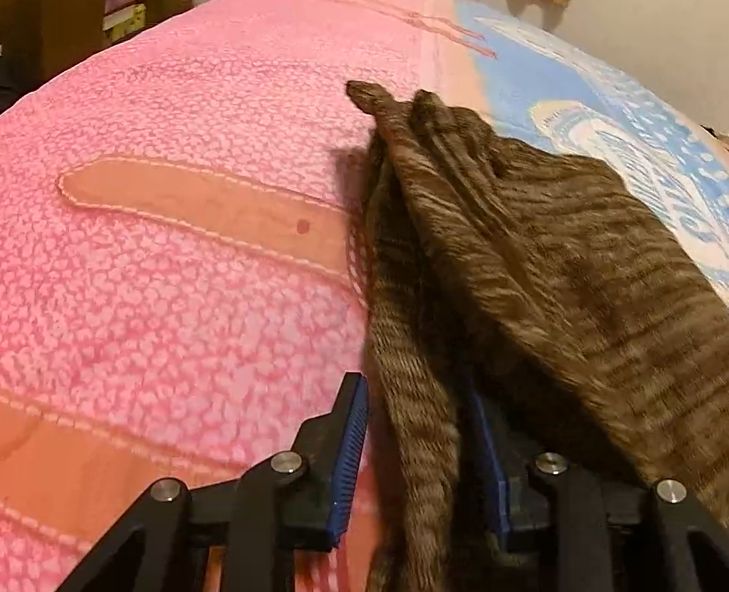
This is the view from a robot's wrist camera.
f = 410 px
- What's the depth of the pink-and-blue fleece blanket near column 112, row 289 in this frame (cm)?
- 11.8 cm
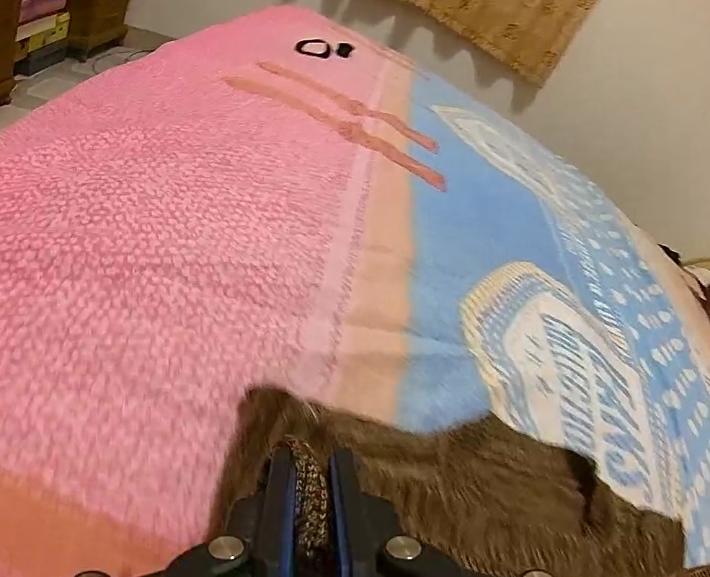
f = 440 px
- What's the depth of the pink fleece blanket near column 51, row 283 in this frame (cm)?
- 17.8 cm
